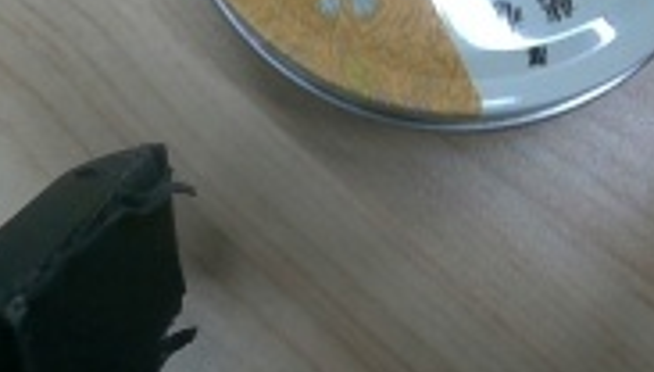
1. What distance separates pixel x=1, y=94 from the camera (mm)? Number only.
112
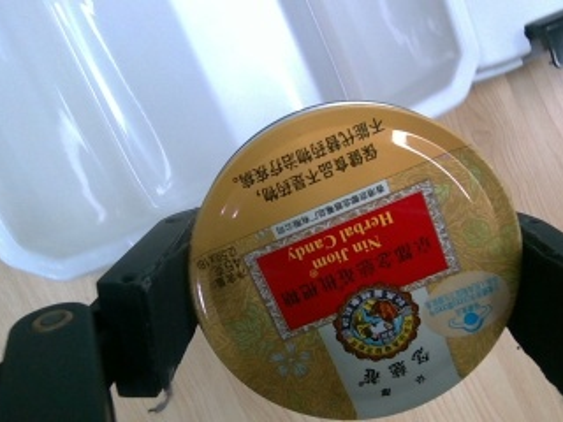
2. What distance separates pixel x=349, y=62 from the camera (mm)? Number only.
252
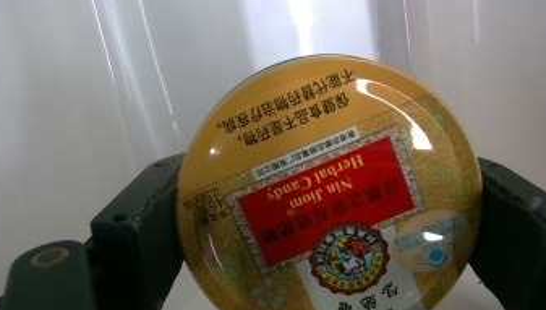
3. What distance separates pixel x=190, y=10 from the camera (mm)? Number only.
169
